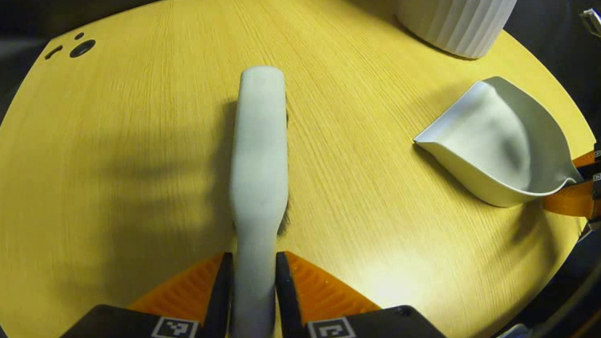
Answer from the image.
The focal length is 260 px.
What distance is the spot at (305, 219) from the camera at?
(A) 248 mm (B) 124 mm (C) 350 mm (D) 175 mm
(D)
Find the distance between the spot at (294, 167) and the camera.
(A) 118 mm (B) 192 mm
(B)
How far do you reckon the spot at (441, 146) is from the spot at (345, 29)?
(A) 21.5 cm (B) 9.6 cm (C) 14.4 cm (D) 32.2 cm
(A)
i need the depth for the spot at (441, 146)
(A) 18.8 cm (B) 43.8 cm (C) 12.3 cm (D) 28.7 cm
(A)
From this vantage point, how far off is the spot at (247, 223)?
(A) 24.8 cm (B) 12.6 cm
(B)
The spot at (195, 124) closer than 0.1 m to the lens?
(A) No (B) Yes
(A)
